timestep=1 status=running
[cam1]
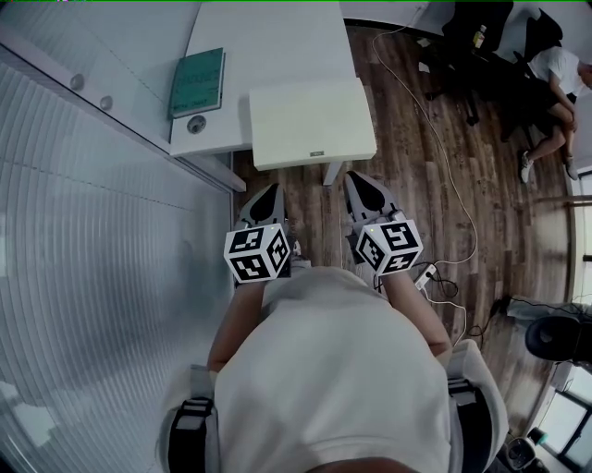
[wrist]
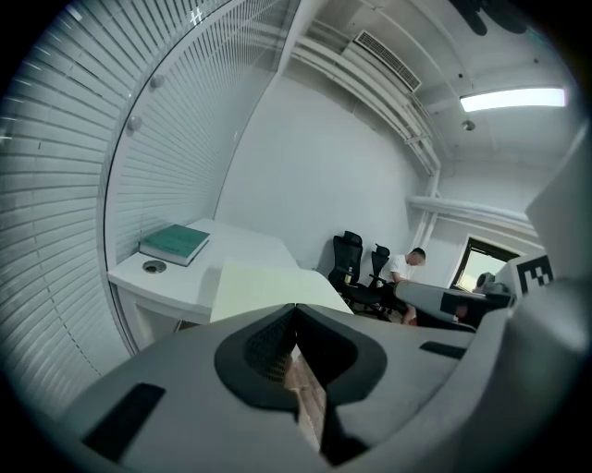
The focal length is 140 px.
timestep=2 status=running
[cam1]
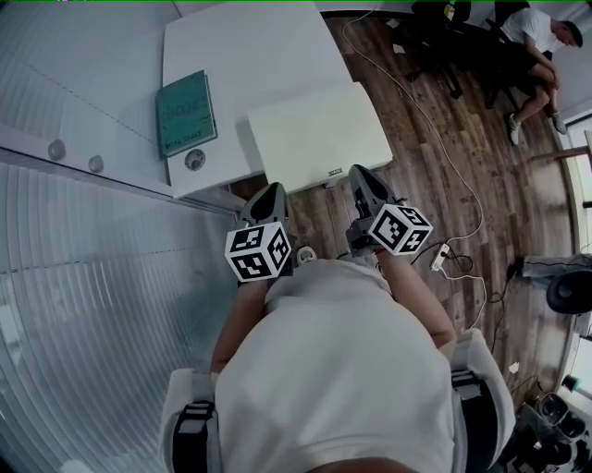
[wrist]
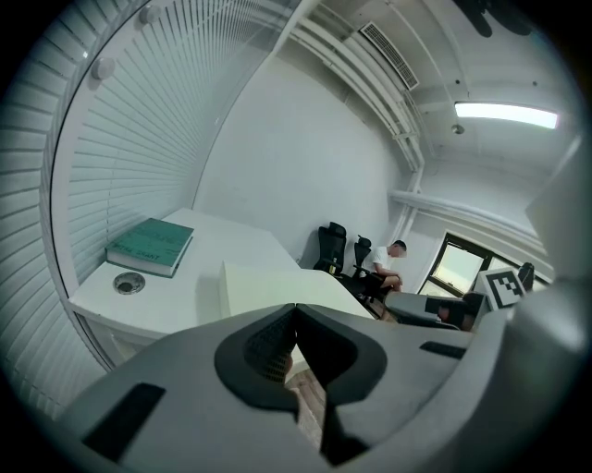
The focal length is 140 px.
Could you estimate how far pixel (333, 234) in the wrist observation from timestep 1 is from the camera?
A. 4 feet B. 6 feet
B
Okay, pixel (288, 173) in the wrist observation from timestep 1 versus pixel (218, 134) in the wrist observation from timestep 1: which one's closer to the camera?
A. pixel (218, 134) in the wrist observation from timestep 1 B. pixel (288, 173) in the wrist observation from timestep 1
A
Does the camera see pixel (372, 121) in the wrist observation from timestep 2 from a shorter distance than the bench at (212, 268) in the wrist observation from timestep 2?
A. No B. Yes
A
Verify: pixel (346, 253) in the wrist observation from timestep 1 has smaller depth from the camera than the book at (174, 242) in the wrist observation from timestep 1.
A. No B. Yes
A
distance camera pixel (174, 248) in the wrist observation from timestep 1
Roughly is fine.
1 foot.
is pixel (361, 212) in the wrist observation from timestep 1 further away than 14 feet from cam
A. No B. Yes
A
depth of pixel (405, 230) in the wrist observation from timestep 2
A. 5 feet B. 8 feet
B
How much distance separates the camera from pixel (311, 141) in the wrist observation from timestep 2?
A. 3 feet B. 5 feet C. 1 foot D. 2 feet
B
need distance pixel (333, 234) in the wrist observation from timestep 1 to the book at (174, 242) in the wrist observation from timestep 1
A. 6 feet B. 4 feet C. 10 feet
A
